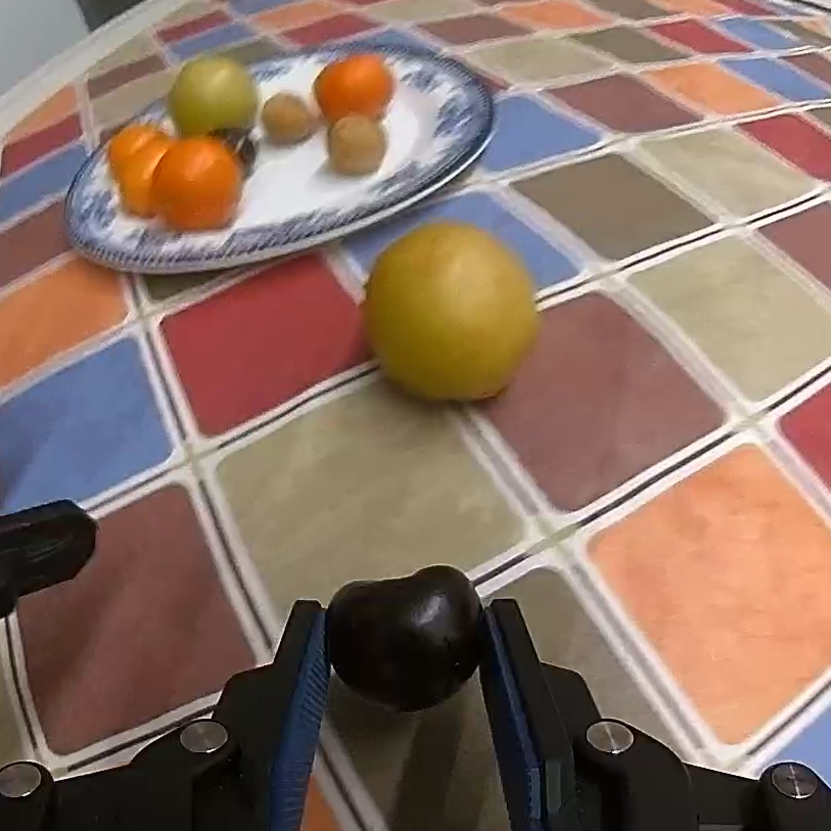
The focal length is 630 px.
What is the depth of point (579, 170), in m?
0.254
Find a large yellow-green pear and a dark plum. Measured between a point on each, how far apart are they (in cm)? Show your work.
Large yellow-green pear: at (452, 311), depth ≈ 15.7 cm
Dark plum: at (406, 638), depth ≈ 10.4 cm
Offset across the image ≈ 6.8 cm
Depth offset = 15.7 − 10.4 = 5.3 cm
Total distance = √(offset across the image² + depth offset²) = √(6.8² + 5.3²) = 8.6 cm
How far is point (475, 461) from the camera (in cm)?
17.6
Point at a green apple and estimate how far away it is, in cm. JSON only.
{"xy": [214, 94], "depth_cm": 27.0}
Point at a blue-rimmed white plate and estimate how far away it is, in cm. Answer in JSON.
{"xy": [447, 155], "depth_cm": 24.3}
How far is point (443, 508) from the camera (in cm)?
16.9
